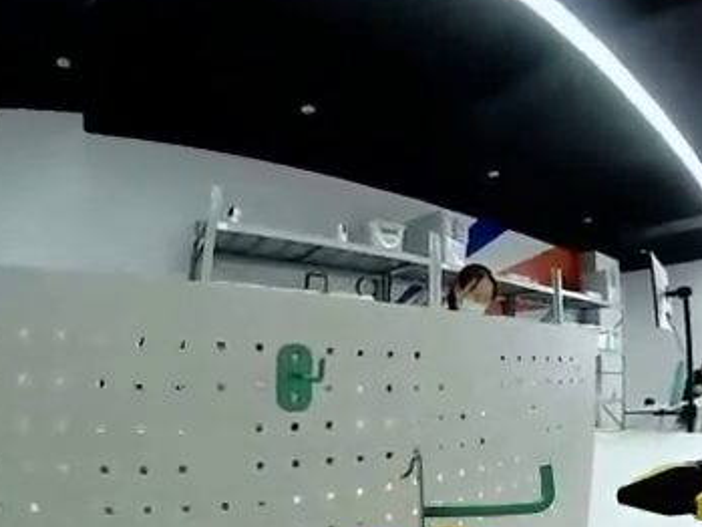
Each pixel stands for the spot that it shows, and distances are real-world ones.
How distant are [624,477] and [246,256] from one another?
2.44m

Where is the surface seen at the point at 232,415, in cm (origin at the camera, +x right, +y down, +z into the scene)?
(-7.7, 9.2, 24.8)

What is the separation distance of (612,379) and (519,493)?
15.410ft

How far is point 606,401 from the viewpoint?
3.89 m

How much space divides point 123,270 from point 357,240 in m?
1.67

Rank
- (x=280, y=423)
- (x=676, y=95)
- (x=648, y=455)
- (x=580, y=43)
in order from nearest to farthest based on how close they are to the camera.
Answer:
1. (x=280, y=423)
2. (x=648, y=455)
3. (x=580, y=43)
4. (x=676, y=95)

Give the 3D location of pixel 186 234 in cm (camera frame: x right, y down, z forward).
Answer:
(-109.4, -22.0, 267.9)

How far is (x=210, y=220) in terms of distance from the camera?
2157 millimetres

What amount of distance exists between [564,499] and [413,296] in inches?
113.36

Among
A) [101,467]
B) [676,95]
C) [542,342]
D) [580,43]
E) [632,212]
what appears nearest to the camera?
[101,467]

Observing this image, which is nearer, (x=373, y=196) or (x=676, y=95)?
(x=676, y=95)

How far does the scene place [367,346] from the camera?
1.003 feet

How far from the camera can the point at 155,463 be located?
21.7 centimetres

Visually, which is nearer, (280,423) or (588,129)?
(280,423)

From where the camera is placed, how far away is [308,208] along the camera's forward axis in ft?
10.38

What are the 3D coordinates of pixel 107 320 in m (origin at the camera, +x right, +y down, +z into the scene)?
(-0.146, 0.028, 0.223)

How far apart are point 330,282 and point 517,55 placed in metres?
2.01

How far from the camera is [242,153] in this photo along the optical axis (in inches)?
118.21

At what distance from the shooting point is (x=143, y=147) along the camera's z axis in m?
2.64

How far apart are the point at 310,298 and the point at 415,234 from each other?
2.85 metres

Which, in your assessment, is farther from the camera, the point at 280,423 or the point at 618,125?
the point at 618,125

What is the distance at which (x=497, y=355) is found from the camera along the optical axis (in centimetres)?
37.3

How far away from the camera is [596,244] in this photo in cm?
455.3
